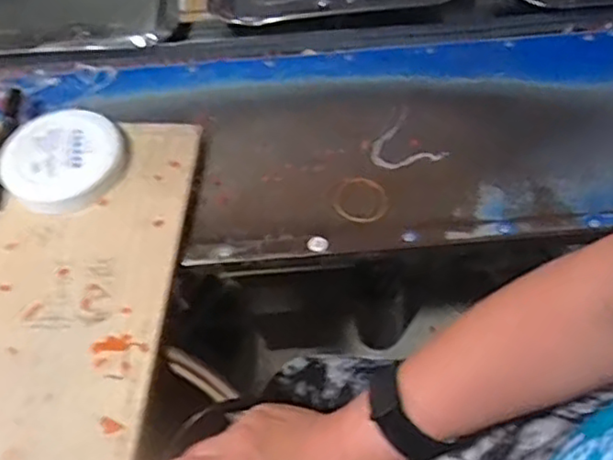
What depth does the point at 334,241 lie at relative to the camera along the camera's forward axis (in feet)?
1.875

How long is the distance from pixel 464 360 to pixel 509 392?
1.24 inches

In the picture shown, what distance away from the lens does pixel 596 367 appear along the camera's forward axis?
1.177 ft

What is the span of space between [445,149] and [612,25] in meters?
0.262

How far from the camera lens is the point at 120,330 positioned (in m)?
0.514

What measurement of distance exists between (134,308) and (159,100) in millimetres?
254

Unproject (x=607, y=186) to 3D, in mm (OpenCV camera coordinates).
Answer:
(271, -39, 574)

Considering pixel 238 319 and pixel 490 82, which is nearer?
pixel 490 82

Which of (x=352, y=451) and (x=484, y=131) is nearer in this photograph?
(x=352, y=451)

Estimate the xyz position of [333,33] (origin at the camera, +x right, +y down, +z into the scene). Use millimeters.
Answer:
(29, -212, 684)

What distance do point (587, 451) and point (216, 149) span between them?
44.4 centimetres

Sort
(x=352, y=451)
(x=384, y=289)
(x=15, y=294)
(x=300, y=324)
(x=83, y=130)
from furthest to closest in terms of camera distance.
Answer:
(x=300, y=324) → (x=384, y=289) → (x=83, y=130) → (x=15, y=294) → (x=352, y=451)

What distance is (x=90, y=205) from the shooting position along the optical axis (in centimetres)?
57.6

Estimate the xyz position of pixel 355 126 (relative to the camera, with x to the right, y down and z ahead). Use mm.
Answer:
(49, -103, 638)

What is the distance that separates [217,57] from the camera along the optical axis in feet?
2.308

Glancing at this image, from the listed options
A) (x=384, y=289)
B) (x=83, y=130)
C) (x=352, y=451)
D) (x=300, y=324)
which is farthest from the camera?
(x=300, y=324)

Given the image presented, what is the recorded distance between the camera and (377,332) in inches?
45.81

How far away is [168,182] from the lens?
0.590 metres

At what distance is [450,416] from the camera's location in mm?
397

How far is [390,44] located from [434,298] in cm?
55.6

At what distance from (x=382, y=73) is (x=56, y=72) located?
354mm

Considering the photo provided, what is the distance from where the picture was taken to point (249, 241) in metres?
0.570

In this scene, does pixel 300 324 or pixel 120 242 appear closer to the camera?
pixel 120 242
